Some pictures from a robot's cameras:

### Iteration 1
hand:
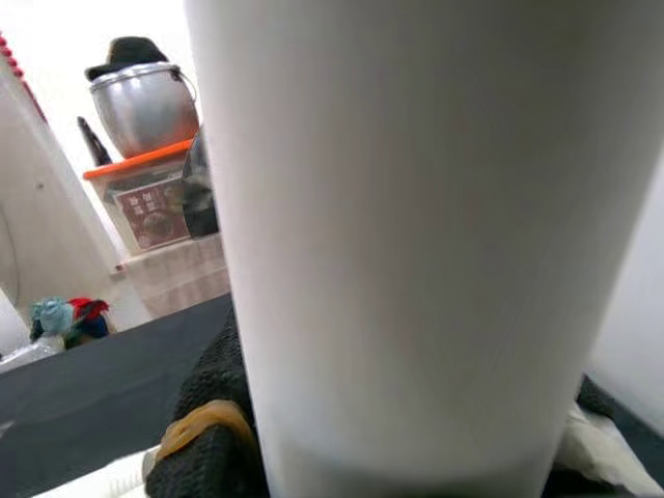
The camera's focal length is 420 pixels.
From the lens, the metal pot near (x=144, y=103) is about 1050 millimetres away.
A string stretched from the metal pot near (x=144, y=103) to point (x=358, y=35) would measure 1170 millimetres.
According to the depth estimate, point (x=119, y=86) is 1040 millimetres from the camera.

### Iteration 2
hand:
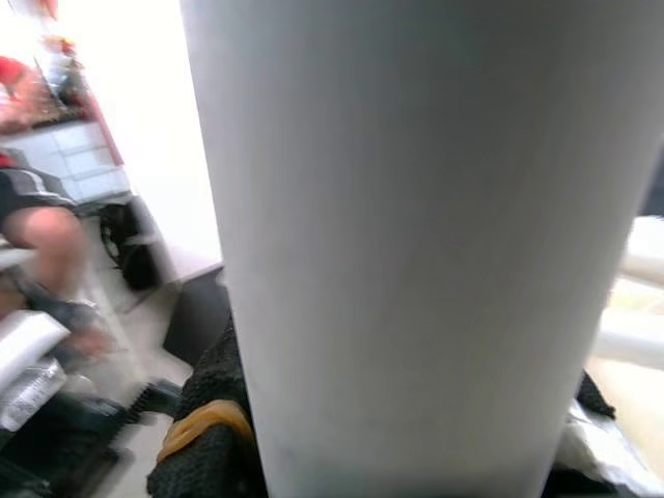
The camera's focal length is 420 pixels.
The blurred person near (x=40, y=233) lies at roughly 914 millimetres from the camera.

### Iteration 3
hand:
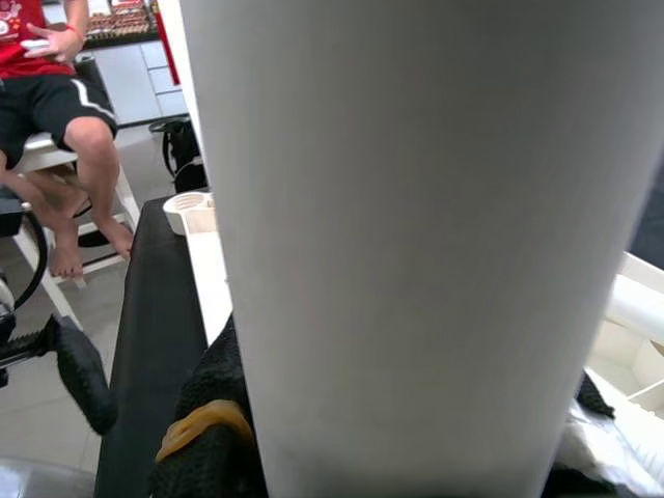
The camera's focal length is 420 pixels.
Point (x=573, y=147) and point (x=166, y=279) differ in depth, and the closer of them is point (x=573, y=147).
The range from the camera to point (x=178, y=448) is 60 millimetres.
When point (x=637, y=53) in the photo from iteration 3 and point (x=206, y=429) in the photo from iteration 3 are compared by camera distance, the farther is point (x=206, y=429) in the photo from iteration 3.

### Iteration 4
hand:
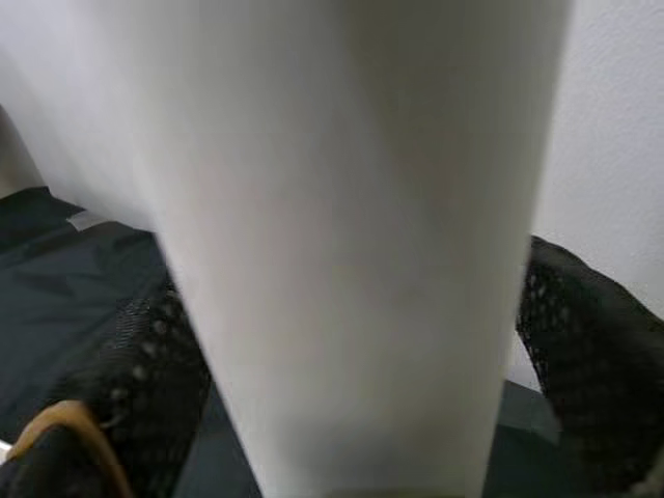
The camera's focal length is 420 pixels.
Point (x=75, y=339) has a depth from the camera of 309 millimetres.
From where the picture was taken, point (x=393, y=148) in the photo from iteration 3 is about 42 millimetres away.
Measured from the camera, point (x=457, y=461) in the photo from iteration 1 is 60 millimetres away.
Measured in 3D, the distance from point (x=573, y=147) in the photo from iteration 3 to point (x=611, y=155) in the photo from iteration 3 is 5 millimetres.
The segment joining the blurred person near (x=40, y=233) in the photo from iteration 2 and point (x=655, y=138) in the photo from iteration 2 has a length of 1102 millimetres.
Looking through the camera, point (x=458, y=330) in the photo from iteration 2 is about 49 millimetres away.
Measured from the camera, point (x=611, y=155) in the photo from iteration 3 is 44 millimetres away.
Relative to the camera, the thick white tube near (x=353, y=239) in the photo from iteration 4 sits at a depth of 49 millimetres.
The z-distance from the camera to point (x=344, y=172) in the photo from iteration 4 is 45 millimetres.
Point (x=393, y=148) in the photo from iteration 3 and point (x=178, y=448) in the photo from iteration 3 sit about 51 millimetres from each other.
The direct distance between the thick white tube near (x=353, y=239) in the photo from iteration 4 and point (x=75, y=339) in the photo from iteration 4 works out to 331 millimetres.
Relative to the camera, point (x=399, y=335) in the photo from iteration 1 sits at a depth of 51 millimetres.
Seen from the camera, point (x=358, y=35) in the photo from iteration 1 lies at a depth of 39 millimetres.
